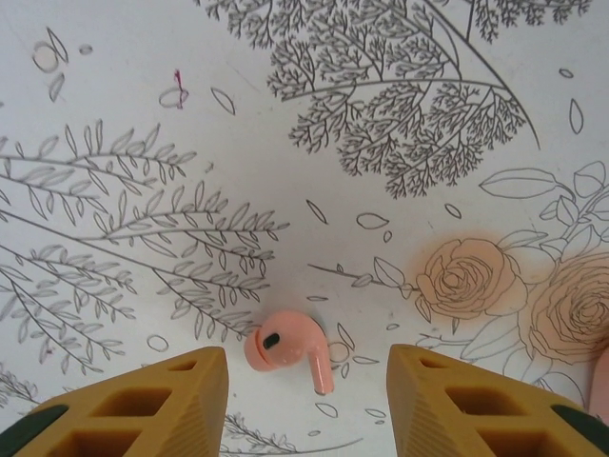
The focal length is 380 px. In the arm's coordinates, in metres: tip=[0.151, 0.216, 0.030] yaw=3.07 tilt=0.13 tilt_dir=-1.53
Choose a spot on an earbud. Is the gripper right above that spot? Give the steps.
Earbud: pixel (288, 337)
Spot straight below the gripper: (308, 329)
Gap right in the picture ≈ -0.006 m
Gap up in the picture ≈ -0.002 m
Picture right, in the arm's axes = (cos(yaw), sin(yaw)) = (cos(3.07), sin(3.07)) = (-0.997, 0.072)
Picture up, in the arm's axes = (-sin(yaw), cos(yaw)) = (-0.072, -0.997)
Move = gap right × picture right + gap up × picture up = -0.006 × (-0.997, 0.072) + (-0.002) × (-0.072, -0.997) = (0.006, 0.002) m
New position = tip + move = (0.151, 0.216) + (0.006, 0.002) = (0.157, 0.218) m
Distance to move = √(0.006² + 0.002²) = 0.006 m
Lined up (within 0.02 m)? 0.006 < 0.02, so yes
